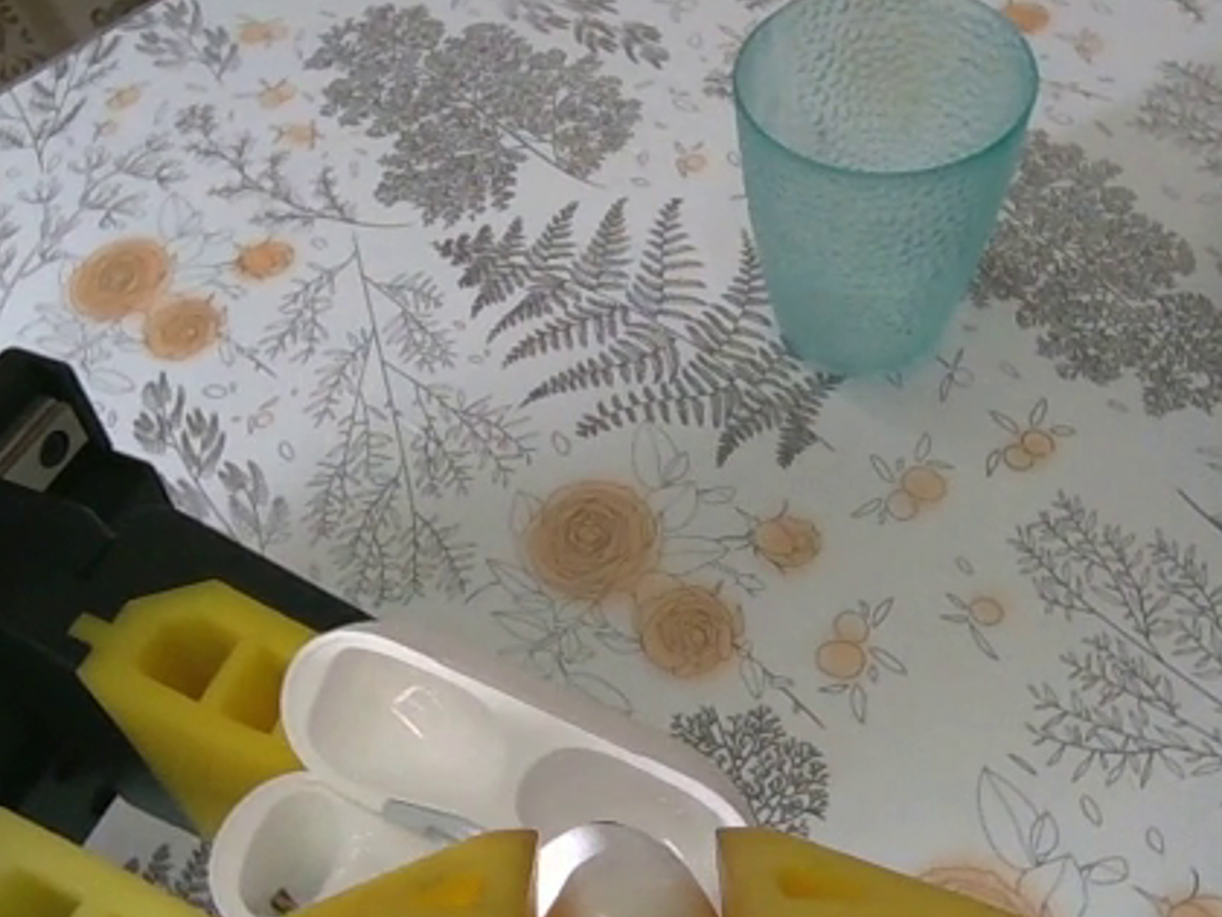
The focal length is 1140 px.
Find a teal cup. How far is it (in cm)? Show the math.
Pixel: (885, 91)
Edges: (747, 191), (1016, 161)
Apparent span = √((1016 − 747)² + (191 − 161)²) = 271 px
Real span ≈ 6.8 cm
Depth = focal length × real span ÷ apparent span = 1140 × 6.8 ÷ 271 = 28.6 cm
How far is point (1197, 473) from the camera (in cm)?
32.8
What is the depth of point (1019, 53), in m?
0.29
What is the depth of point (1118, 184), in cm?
39.2
